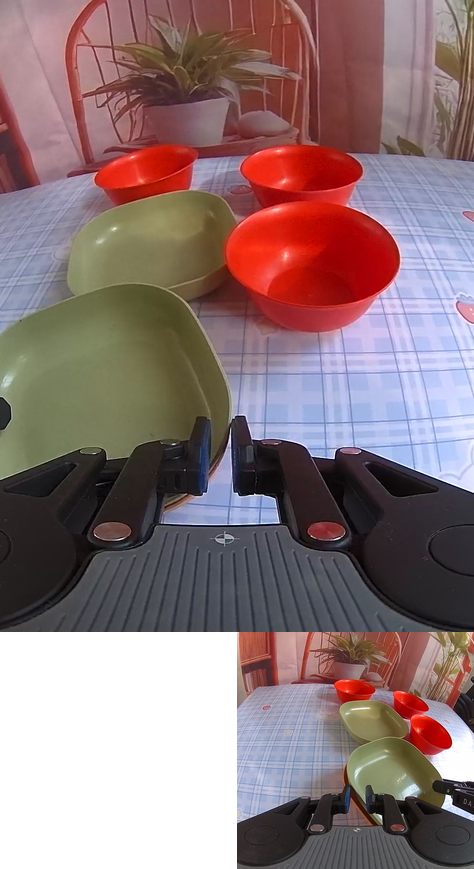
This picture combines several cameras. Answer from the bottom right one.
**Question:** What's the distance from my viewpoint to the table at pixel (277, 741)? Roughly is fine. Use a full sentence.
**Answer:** Judging by eye, the table at pixel (277, 741) is 24 centimetres from the camera.

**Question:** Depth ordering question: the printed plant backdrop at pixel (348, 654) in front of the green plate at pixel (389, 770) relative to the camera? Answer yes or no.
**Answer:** no

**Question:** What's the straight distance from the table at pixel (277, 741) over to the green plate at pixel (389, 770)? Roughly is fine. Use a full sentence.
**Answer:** A straight line from the table at pixel (277, 741) to the green plate at pixel (389, 770) would be 21 centimetres long.

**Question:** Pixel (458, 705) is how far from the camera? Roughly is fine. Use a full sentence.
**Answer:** Pixel (458, 705) lies at roughly 72 centimetres from the camera.

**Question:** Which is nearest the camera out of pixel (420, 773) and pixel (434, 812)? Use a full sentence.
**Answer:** In this photo, of pixel (420, 773) and pixel (434, 812), the one closer to the camera is pixel (434, 812).

